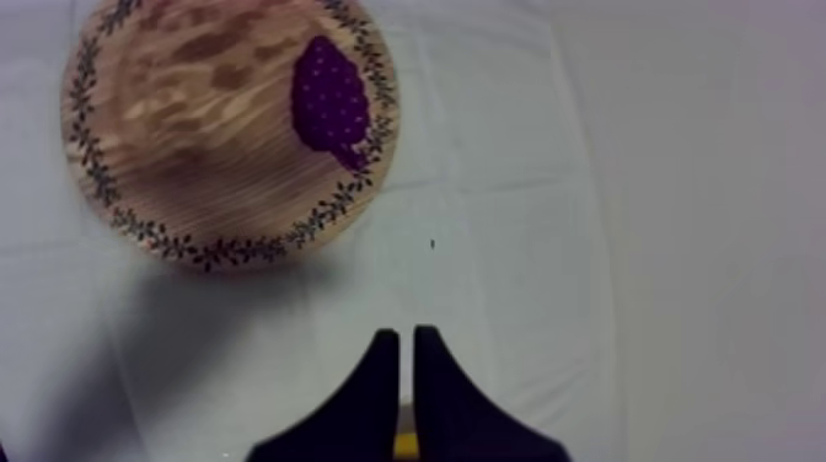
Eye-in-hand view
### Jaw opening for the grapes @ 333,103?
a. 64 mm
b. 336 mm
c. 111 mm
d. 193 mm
a.

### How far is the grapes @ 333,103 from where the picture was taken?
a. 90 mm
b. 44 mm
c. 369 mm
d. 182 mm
c.

